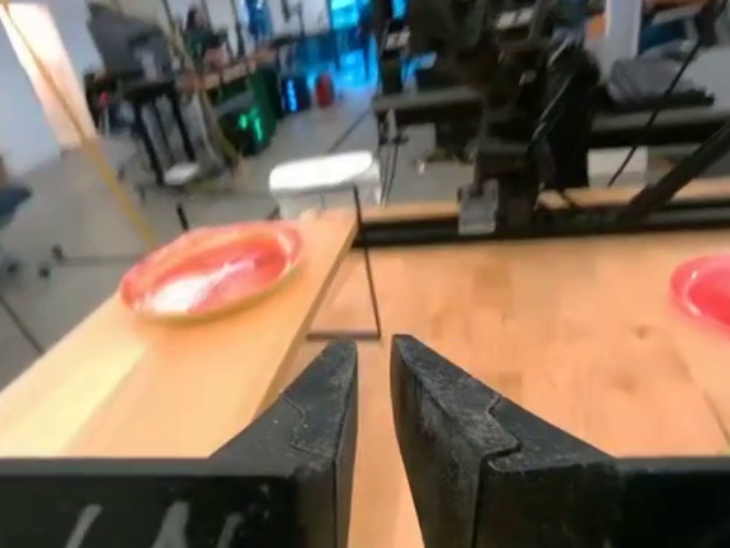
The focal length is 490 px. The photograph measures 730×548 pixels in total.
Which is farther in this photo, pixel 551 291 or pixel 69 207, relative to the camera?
pixel 69 207

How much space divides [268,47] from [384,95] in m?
4.685

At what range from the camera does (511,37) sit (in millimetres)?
493

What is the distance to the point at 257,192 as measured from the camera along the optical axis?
377.8 centimetres

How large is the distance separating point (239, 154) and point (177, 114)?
694mm

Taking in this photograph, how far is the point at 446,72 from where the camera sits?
53.8 cm

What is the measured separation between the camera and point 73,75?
186.25 inches

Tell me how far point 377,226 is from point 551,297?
0.309m

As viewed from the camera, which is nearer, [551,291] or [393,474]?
[393,474]

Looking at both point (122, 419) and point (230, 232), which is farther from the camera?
point (230, 232)

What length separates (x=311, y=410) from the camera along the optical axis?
7.0cm

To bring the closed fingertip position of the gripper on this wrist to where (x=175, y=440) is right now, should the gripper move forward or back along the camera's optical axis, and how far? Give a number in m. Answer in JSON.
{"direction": "forward", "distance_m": 0.140}

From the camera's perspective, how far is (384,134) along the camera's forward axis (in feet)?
3.777

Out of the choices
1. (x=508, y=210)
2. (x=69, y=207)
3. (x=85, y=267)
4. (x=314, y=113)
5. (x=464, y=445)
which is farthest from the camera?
(x=314, y=113)

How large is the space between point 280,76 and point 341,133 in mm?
1212

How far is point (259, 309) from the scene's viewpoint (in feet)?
1.182

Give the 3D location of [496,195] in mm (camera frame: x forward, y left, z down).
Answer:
(790, -205, -123)

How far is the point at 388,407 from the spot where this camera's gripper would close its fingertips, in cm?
36.6

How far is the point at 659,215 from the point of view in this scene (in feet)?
2.233

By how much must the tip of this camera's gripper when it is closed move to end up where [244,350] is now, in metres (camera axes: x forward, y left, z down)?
(0.206, 0.082, 0.030)

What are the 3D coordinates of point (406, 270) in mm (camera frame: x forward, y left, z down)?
(692, -56, -5)

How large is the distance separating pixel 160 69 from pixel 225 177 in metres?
0.989

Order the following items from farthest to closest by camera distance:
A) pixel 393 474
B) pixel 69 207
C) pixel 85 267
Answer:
pixel 69 207
pixel 85 267
pixel 393 474

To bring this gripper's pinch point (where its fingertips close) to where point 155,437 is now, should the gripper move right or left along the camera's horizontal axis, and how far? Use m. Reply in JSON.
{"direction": "left", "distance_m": 0.114}

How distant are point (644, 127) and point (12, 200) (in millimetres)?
3479

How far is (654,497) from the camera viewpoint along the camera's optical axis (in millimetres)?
36

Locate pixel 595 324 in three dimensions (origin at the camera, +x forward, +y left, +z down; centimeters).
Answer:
(52.4, -23.7, 5.3)
